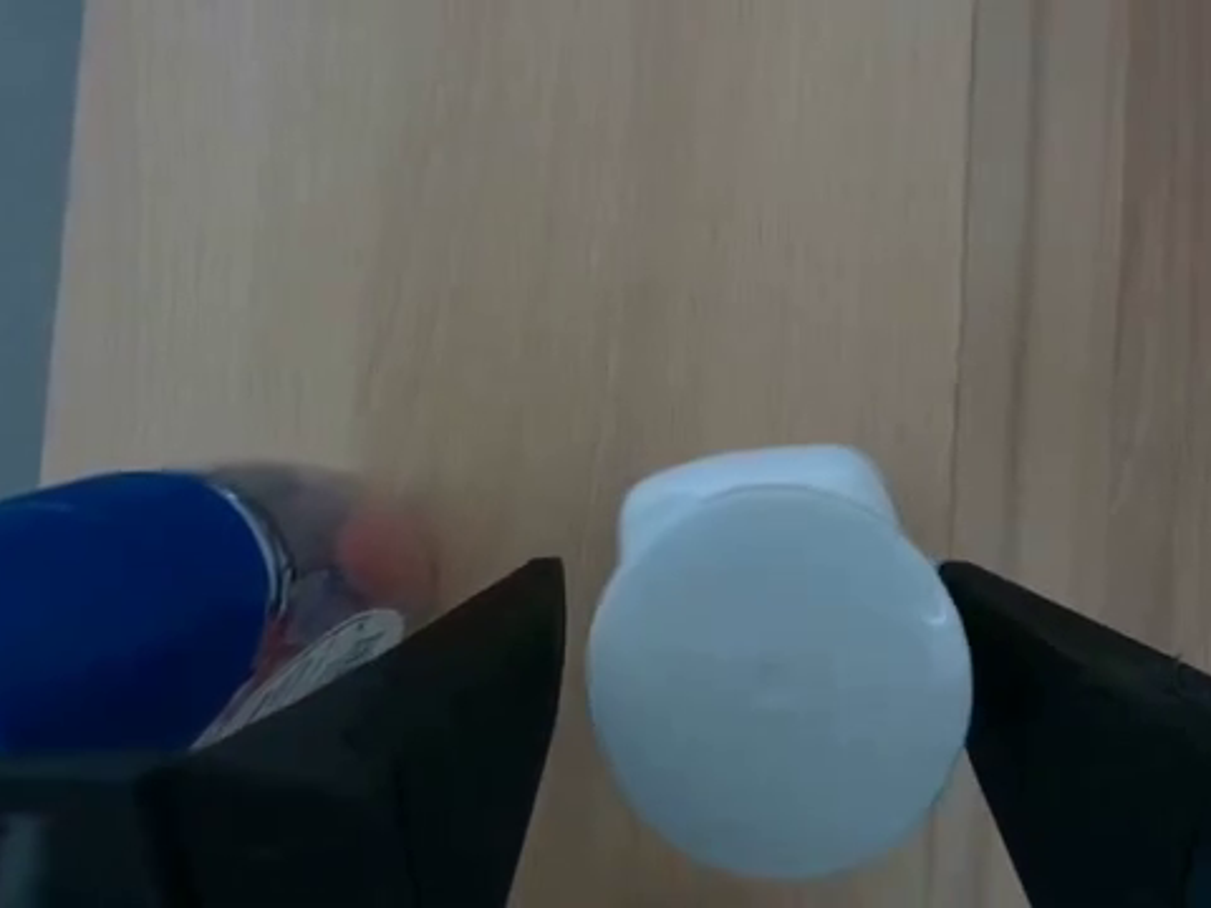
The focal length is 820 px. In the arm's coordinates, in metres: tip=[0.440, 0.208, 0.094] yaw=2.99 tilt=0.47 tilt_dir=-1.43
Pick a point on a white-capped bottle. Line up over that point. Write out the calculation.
White-capped bottle: at (778, 662)
Where the gripper would land: (767, 603)
Gap right in the image: about 0.004 m
Gap up in the image: about -0.004 m
Image right, in the arm's axes = (cos(yaw), sin(yaw)) = (cos(2.99), sin(2.99)) = (-0.989, 0.151)
Image up, in the arm's axes = (-sin(yaw), cos(yaw)) = (-0.151, -0.989)
Move = gap right * image right + gap up * image up = 0.004 * (-0.989, 0.151) + (-0.004) * (-0.151, -0.989) = (-0.003, 0.005) m
Target = tip + move = (0.440, 0.208) + (-0.003, 0.005) = (0.437, 0.213) m
Length of the move = sqrt((-0.003)^2 + 0.005^2) = 0.006 m
Lined up to begin with (within 0.02 m)? 0.006 < 0.02, so yes
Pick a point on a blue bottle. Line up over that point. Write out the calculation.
Blue bottle: at (71, 606)
Where the gripper would land: (767, 603)
Gap right in the image: about -0.072 m
Gap up in the image: about 0.001 m
Image right, in the arm's axes = (cos(yaw), sin(yaw)) = (cos(2.99), sin(2.99)) = (-0.989, 0.151)
Image up, in the arm's axes = (-sin(yaw), cos(yaw)) = (-0.151, -0.989)
Move = gap right * image right + gap up * image up = -0.072 * (-0.989, 0.151) + 0.001 * (-0.151, -0.989) = (0.071, -0.012) m
Target = tip + move = (0.440, 0.208) + (0.071, -0.012) = (0.511, 0.196) m
Length of the move = sqrt(0.071^2 + (-0.012)^2) = 0.072 m
Lined up to begin with (within 0.02 m)? 0.072 >= 0.02, so no
